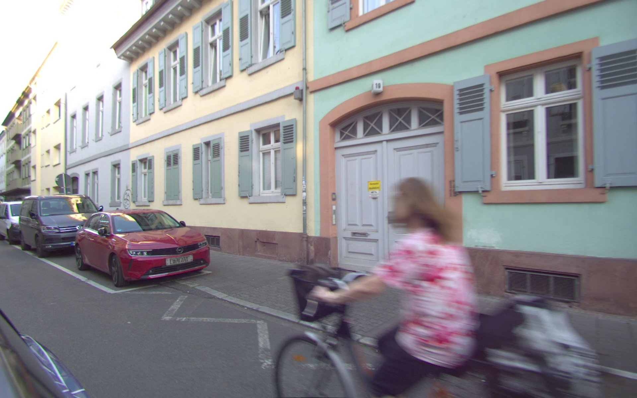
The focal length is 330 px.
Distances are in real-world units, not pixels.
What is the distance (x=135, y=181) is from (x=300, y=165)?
9847 millimetres

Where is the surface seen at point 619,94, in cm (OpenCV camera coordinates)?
(377, -124, 407)

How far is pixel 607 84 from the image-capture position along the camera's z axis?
13.6ft

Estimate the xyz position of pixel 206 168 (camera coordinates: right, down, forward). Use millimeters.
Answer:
(-3473, -914, 10754)

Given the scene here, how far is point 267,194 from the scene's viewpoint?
29.1ft

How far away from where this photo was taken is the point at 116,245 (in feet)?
20.6

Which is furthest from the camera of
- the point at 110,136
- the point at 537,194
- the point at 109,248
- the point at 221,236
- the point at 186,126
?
the point at 110,136

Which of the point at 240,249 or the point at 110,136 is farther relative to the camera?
the point at 110,136

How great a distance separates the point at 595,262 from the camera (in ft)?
14.0

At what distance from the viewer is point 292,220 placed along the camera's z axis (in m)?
7.91

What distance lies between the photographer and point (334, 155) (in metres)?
7.32

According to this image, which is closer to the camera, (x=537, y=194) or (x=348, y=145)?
(x=537, y=194)

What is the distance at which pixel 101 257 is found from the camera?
6738 millimetres

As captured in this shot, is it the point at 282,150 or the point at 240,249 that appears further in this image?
the point at 240,249

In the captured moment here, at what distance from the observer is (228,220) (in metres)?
9.70

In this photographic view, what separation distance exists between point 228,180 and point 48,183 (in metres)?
24.3

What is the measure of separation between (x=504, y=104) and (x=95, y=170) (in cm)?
1988

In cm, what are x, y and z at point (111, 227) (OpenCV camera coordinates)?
(-476, 67, 781)

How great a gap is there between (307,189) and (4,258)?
10.5 m

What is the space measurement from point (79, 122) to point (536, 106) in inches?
949

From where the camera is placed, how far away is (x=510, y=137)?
5.07m

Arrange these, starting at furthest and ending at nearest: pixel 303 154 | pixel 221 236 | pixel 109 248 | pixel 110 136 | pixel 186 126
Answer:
pixel 110 136, pixel 186 126, pixel 221 236, pixel 303 154, pixel 109 248

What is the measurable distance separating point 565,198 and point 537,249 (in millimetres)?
775
